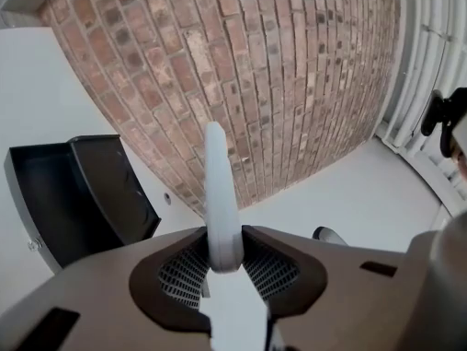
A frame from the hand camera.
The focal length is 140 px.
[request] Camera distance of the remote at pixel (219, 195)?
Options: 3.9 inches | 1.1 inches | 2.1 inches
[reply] 3.9 inches
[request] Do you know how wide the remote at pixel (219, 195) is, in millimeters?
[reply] 23 millimeters
